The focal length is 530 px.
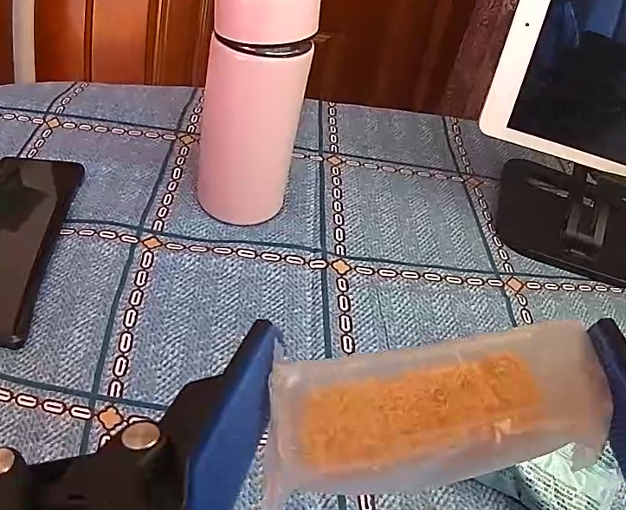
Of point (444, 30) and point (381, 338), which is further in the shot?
point (444, 30)

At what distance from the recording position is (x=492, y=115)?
1.142 ft

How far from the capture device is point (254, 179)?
13.73 inches

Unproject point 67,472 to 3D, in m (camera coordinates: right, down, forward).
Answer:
(-0.043, 0.036, 0.078)

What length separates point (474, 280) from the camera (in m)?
0.36

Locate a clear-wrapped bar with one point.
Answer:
(435, 419)

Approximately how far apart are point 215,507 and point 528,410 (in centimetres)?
6.5

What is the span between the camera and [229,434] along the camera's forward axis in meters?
0.09

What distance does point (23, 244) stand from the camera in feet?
1.02

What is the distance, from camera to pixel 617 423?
8.6cm

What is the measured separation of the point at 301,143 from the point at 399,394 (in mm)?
373

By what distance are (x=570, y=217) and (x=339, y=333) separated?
0.716ft

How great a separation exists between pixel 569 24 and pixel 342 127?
0.24m

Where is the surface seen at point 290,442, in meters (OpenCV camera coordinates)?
(-0.006, 0.039, 0.108)

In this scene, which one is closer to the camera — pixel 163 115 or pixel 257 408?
pixel 257 408

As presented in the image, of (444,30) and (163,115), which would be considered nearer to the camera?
(163,115)

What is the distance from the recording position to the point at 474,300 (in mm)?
348

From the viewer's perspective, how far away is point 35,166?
0.36 metres
